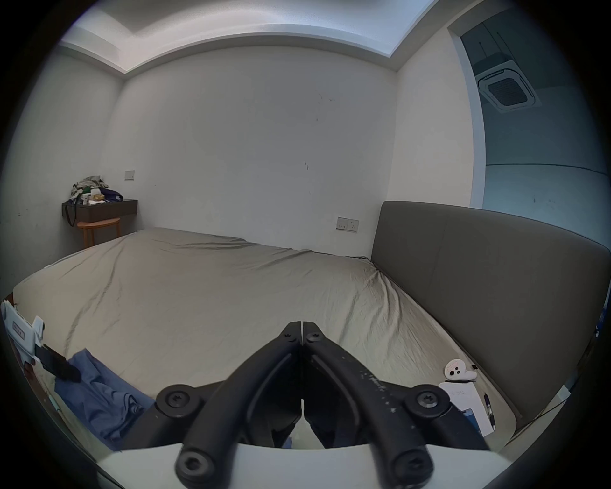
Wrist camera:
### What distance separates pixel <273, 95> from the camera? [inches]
About 44.0 in.

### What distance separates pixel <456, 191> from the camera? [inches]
About 25.2 in.

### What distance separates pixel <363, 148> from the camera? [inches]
About 49.6 in.

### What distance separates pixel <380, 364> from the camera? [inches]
About 16.0 in.

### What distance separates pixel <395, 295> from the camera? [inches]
About 32.9 in.

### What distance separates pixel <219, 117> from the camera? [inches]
About 44.7 in.

